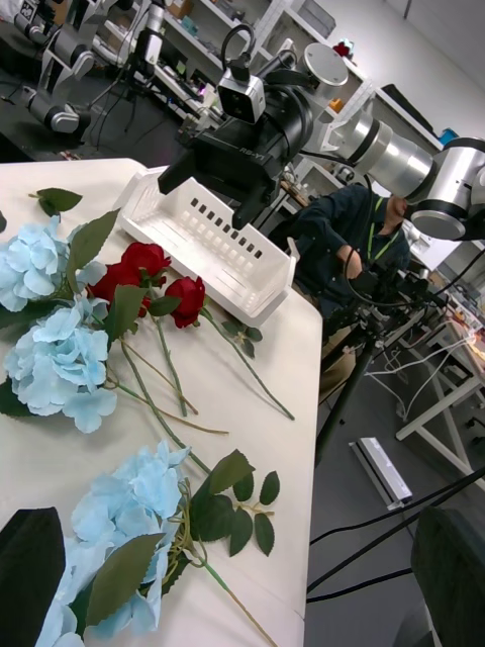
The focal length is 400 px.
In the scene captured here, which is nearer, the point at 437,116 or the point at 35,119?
the point at 35,119

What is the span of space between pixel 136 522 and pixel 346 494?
1945mm

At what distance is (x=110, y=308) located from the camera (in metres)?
0.47

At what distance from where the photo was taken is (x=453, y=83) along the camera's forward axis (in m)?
4.79

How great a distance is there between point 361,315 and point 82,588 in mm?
1148

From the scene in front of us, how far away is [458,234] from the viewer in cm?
61.8

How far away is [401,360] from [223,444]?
13.157 ft

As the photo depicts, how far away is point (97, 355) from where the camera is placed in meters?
0.39

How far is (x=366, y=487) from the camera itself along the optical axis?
2151 millimetres

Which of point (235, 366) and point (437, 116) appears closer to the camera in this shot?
point (235, 366)

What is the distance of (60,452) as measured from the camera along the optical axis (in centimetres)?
38.6

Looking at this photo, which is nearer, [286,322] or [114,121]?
[286,322]

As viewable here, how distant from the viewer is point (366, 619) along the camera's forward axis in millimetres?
1540

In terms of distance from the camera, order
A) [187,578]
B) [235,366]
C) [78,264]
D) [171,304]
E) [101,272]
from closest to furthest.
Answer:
[187,578] < [78,264] < [101,272] < [171,304] < [235,366]

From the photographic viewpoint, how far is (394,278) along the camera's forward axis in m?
1.17

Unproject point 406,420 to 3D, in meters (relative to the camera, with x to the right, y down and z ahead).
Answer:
(1.342, 0.778, 3.185)

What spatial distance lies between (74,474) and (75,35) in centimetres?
239.8

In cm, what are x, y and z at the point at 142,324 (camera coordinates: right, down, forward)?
(-15.1, 0.0, 61.7)

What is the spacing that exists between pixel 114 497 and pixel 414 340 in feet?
15.02

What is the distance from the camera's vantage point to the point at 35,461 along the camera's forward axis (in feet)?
1.20

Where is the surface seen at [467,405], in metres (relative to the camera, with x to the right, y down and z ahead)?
(2.355, 0.854, 4.083)

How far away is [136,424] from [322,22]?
602.2 cm

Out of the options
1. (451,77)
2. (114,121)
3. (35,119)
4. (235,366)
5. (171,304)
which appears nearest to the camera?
(171,304)
